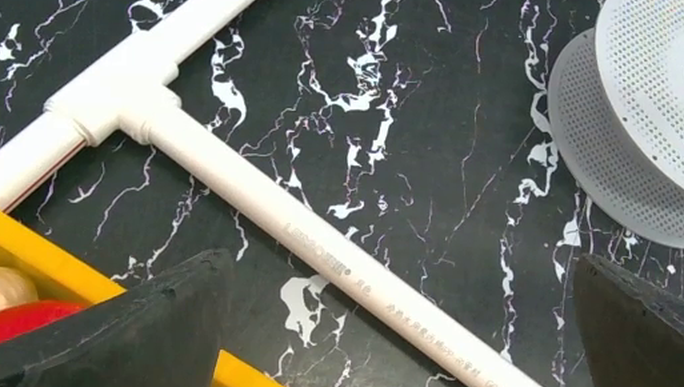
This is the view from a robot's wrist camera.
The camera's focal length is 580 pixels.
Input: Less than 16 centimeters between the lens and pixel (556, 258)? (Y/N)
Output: N.
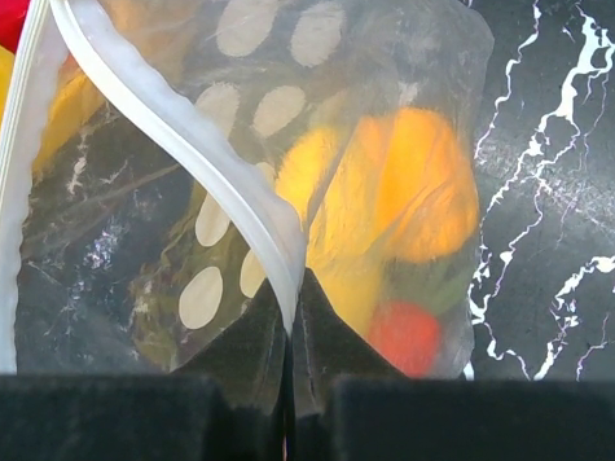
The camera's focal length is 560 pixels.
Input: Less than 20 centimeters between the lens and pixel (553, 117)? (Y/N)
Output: N.
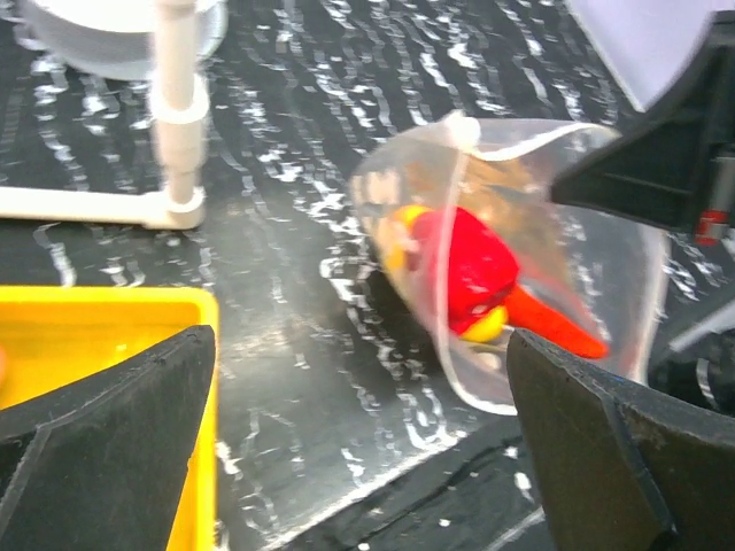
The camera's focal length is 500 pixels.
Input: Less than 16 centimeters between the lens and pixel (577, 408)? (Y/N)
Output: Y.
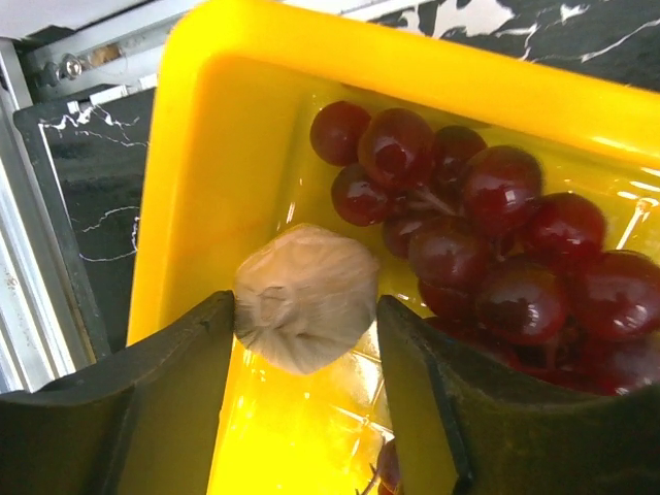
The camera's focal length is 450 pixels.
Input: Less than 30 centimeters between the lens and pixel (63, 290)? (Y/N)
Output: Y.
